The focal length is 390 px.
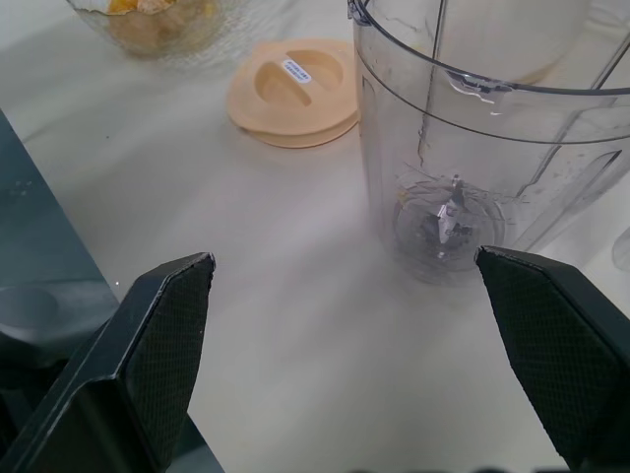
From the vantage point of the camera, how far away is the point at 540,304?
0.075m

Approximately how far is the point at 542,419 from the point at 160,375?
7.1cm

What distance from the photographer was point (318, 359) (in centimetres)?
23.8

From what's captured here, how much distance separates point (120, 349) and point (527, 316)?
0.249ft

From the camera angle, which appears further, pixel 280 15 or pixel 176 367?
pixel 280 15

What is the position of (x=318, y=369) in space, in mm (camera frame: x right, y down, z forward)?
(4, 79, 235)

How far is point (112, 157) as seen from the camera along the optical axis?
35.4 cm

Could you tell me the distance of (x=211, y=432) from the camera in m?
0.227

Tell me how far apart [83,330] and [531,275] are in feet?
1.400

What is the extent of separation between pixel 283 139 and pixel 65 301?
283 mm

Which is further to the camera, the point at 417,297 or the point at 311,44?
the point at 311,44

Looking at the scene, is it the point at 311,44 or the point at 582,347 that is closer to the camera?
the point at 582,347

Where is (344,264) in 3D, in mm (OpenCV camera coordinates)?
(22, 18, 269)

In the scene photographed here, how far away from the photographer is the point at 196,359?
0.280ft

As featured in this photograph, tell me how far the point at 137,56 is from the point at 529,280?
462mm

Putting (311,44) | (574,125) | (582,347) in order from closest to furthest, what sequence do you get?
(582,347) → (574,125) → (311,44)

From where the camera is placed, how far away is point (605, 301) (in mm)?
68

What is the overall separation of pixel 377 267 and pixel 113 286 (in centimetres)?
19.5

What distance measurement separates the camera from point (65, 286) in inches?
16.32

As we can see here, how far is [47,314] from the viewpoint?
0.377 meters

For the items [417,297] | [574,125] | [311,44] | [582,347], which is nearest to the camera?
[582,347]

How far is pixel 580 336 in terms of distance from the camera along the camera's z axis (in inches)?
2.52

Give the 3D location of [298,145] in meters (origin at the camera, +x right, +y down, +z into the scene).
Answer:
(-0.011, -0.078, 0.330)
